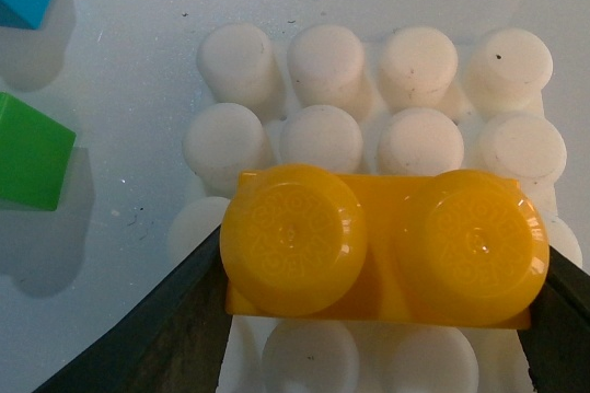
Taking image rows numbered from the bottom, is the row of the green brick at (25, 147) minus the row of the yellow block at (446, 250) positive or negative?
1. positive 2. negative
1. positive
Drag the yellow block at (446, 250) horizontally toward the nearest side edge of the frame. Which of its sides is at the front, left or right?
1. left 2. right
2. right
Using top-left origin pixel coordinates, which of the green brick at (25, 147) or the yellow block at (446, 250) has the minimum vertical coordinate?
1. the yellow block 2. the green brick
2. the green brick
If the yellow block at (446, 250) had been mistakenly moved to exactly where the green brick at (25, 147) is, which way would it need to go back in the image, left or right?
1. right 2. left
1. right
